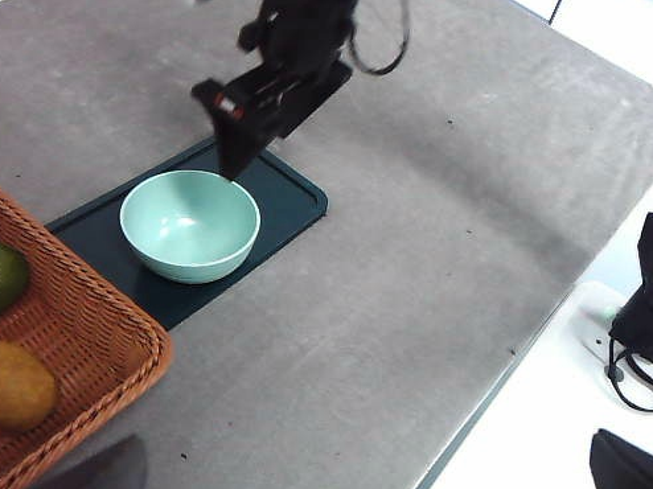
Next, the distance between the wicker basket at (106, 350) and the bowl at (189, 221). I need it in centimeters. 16.8
